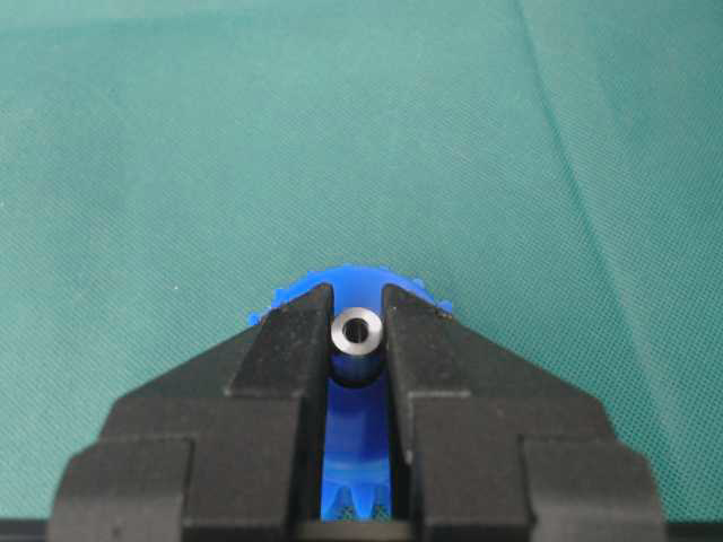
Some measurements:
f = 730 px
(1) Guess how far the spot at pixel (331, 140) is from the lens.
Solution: Roughly 250 mm.
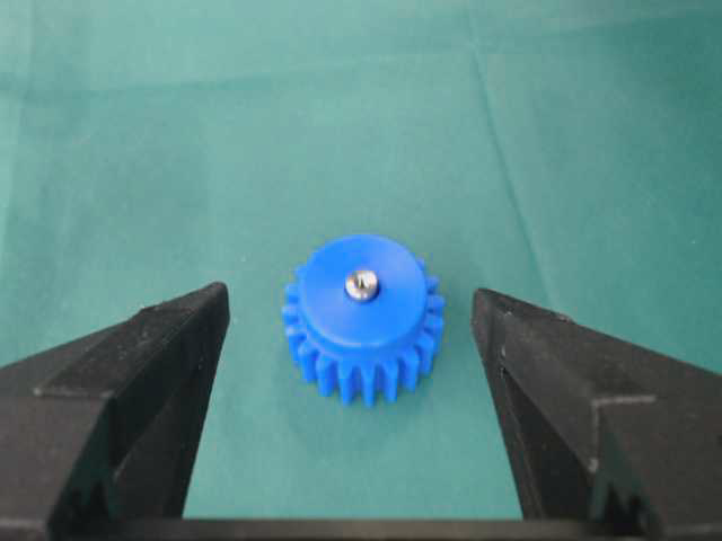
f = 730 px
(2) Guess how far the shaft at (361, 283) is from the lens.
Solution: Roughly 278 mm.
